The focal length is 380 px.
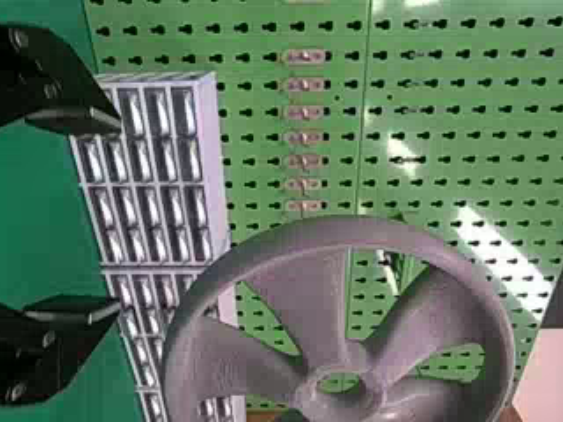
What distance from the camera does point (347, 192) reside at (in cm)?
80.3

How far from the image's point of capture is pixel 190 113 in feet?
1.905

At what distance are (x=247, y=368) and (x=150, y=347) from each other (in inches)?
22.20

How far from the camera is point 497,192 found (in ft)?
2.616

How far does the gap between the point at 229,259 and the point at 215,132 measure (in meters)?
0.480

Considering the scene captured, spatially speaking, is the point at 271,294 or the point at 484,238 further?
the point at 484,238

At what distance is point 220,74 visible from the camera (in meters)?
0.704

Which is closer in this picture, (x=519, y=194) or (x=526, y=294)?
(x=519, y=194)

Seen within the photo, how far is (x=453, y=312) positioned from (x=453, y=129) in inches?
21.05

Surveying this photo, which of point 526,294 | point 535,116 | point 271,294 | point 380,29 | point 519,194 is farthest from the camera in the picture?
point 526,294

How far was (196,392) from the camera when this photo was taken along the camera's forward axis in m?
0.321

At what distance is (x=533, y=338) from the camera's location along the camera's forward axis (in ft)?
3.198

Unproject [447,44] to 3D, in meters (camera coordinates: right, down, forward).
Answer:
(0.296, -0.296, 0.674)

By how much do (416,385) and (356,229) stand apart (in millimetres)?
186

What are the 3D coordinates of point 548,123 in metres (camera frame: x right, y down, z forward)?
(0.517, -0.169, 0.732)

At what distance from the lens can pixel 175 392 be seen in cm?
30.1

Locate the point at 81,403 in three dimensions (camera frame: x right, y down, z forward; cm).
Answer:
(-34.1, 32.9, 64.0)

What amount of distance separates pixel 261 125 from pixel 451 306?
534 millimetres

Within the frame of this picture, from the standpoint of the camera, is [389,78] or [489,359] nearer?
[489,359]

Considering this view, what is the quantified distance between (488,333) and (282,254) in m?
0.188

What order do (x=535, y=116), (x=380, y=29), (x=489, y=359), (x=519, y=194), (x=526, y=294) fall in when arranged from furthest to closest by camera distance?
(x=526, y=294)
(x=519, y=194)
(x=535, y=116)
(x=380, y=29)
(x=489, y=359)

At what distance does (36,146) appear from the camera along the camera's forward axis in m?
0.538

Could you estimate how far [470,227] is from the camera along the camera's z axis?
834 mm
